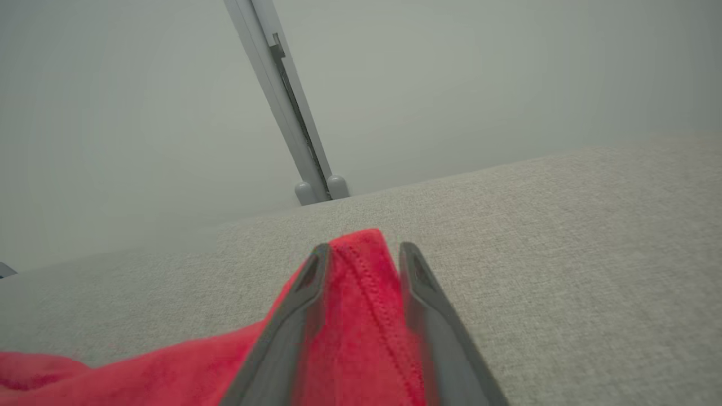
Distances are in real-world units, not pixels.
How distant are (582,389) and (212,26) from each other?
1.936ft

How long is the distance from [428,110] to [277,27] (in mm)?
282

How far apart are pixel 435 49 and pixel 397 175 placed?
0.762 ft

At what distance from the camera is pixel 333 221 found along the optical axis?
0.810 feet

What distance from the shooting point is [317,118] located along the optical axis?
518 millimetres

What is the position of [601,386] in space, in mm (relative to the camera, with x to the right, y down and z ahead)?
(90, 60, 100)

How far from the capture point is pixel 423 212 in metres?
0.219

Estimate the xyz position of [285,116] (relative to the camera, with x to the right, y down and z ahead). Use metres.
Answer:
(-0.140, -0.205, 0.519)

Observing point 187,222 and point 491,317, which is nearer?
point 491,317

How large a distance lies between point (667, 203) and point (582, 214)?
0.050 metres

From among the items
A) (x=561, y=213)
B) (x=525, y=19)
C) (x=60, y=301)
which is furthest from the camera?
(x=525, y=19)

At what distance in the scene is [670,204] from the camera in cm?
16.2

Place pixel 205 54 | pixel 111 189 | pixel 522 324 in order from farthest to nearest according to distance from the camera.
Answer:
pixel 111 189 → pixel 205 54 → pixel 522 324

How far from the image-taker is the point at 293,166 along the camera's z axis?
0.583m

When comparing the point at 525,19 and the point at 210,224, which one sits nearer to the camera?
the point at 525,19

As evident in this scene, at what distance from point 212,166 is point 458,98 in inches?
19.68

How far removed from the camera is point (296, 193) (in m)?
0.614

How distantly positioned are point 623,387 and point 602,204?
123mm

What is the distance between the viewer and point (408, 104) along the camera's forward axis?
0.496 m

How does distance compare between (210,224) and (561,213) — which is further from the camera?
(210,224)

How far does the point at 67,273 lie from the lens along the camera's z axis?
11.65 inches

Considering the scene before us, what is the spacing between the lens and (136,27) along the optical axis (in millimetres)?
426

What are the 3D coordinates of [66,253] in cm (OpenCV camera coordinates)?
(-80.7, 7.6, 73.5)
